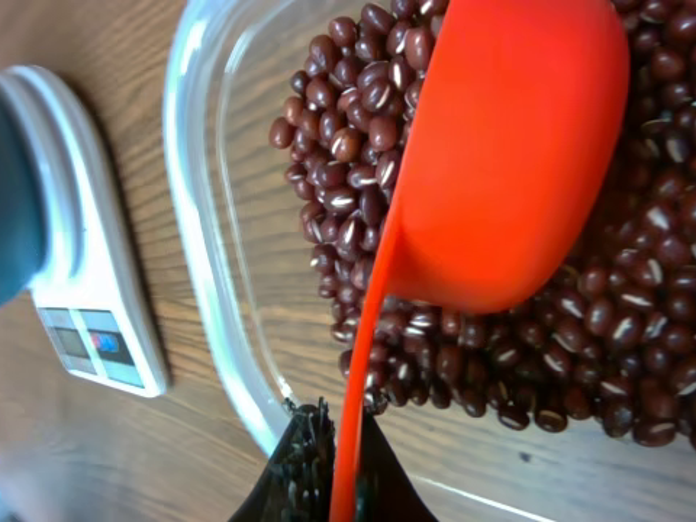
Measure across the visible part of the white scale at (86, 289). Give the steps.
Actual span ≈ 21.1 cm
Edges: (26, 67), (113, 386)
Span in the image = √((113 − 26)² + (386 − 67)²) = 331 px
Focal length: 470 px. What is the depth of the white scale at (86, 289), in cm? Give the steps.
Distance from the camera = focal length × actual span ÷ span in the image = 470 × 21.1 ÷ 331 = 30.0 cm
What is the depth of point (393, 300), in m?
0.12
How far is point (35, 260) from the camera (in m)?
0.27
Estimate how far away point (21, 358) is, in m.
0.54
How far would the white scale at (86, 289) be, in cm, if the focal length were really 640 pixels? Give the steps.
Distance from the camera = focal length × actual span ÷ span in the image = 640 × 21.1 ÷ 331 = 40.8 cm
